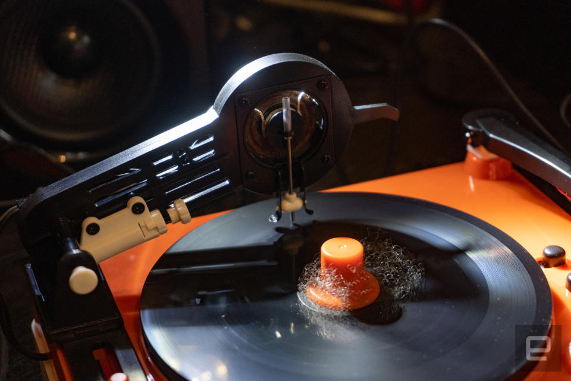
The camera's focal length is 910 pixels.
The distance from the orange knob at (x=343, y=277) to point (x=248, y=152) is 2.0 inches.
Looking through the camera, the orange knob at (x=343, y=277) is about 11.2 inches away.
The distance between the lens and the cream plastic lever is 11.1 inches.
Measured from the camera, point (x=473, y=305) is 10.8 inches away.
